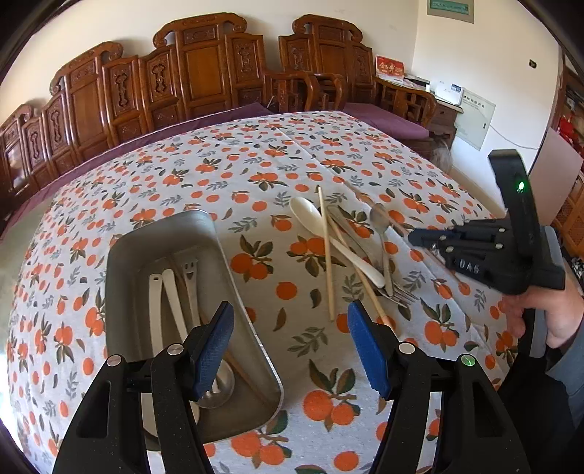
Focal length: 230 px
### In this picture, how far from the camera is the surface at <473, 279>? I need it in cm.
13.9 cm

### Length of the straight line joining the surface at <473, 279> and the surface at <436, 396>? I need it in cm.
11.6 cm

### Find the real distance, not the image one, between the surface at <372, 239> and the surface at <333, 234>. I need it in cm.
5.1 cm

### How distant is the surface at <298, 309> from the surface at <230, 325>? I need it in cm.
10.8 cm

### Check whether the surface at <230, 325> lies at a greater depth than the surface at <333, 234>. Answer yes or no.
no

